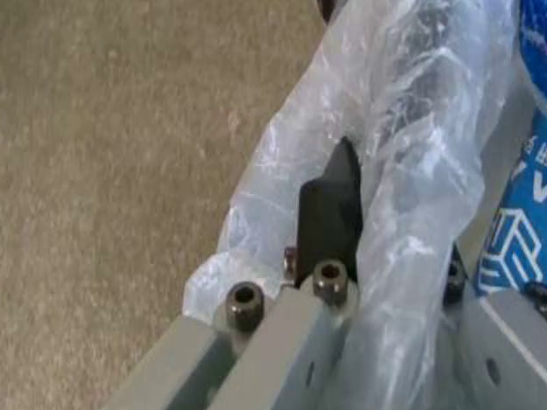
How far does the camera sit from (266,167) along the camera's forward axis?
150 millimetres

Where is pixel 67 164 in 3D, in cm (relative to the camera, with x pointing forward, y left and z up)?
(39.4, 18.0, 2.7)

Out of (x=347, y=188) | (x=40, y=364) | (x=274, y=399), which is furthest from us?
(x=40, y=364)

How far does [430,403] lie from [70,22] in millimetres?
425

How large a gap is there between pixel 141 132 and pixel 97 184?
5.1 cm

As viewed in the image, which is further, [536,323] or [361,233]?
[361,233]

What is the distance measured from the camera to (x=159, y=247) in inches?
15.33

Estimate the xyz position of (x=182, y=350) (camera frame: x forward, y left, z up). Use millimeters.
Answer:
(83, 17, -20)

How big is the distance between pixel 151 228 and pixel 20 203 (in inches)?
4.28

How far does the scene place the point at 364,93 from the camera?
0.430ft

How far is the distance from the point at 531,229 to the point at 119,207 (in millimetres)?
337

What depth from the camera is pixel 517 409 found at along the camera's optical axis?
7.7 centimetres

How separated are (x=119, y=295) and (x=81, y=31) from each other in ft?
0.62

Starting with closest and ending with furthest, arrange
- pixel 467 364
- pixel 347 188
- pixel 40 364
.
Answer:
pixel 467 364 < pixel 347 188 < pixel 40 364

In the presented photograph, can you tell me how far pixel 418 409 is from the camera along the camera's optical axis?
9.2cm

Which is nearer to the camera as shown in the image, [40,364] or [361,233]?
[361,233]

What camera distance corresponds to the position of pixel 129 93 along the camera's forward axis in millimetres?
409

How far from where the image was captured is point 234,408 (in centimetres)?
7.0

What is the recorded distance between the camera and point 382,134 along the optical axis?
110mm

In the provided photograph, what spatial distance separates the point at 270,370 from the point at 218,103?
0.35m

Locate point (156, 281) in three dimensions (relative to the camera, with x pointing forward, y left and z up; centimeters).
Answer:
(38.5, 10.0, -4.9)

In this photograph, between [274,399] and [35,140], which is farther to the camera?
[35,140]

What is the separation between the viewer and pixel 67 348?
14.60 inches
